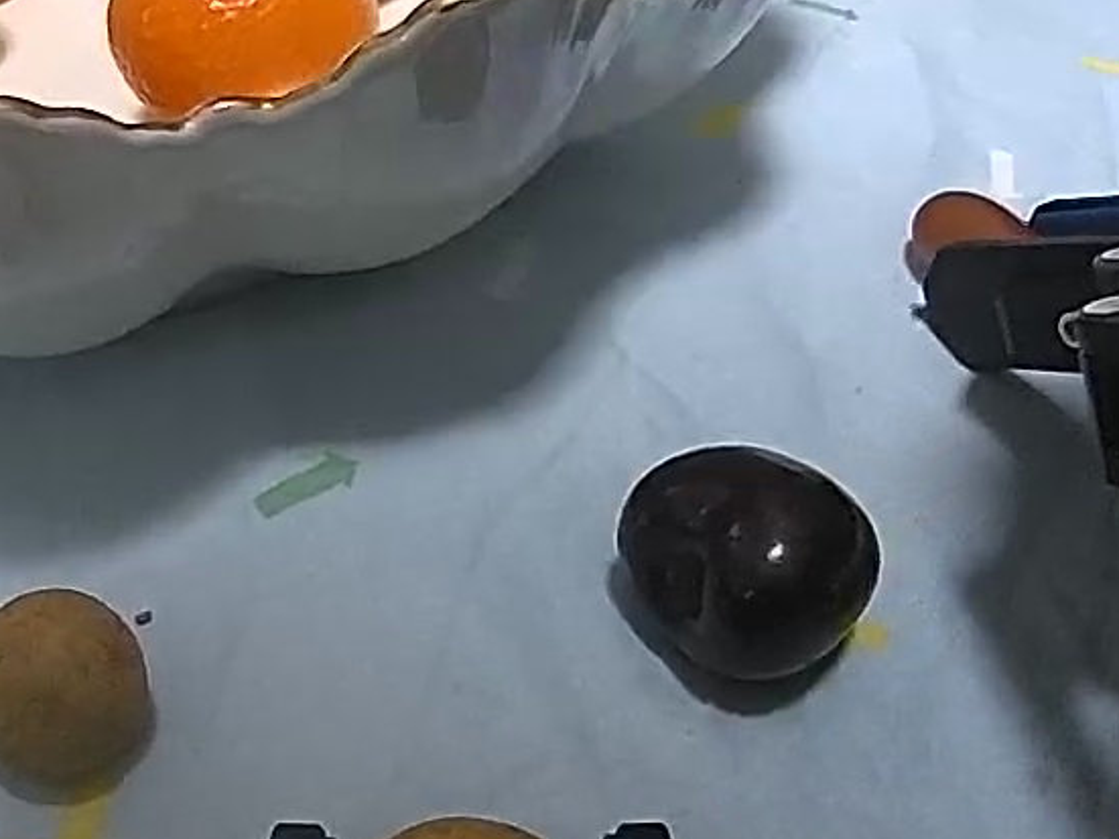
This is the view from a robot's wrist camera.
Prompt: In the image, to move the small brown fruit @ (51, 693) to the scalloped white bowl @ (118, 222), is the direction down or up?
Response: up

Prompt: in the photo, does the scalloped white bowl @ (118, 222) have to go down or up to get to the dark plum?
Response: down

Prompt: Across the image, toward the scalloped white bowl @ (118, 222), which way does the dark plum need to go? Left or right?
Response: left

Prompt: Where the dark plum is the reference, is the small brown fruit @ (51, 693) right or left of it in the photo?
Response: left

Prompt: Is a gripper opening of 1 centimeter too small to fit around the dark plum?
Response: yes

